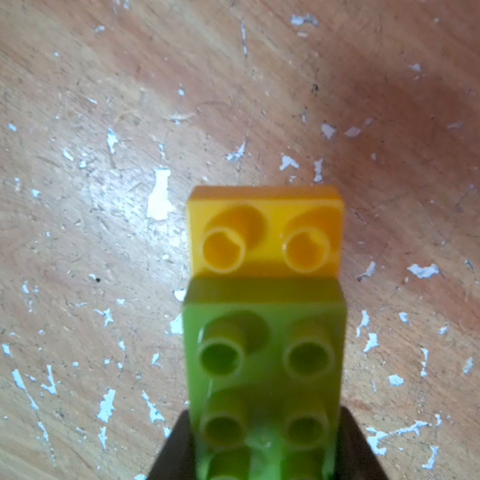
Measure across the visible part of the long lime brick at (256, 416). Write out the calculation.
Real size ≈ 3.0 cm
Edge pixels: (191, 416), (338, 418)
Size in the image = sqrt((338 - 191)^2 + (418 - 416)^2) = 147 px
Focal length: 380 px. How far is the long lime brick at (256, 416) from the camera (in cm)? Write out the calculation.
Depth = focal length * real size / size in the image = 380 * 3.0 / 147 = 7.8 cm
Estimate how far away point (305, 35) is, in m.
0.118
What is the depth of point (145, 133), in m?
0.133
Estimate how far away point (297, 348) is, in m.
0.073
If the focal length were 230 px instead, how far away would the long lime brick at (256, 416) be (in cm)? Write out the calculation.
Depth = focal length * real size / size in the image = 230 * 3.0 / 147 = 4.7 cm
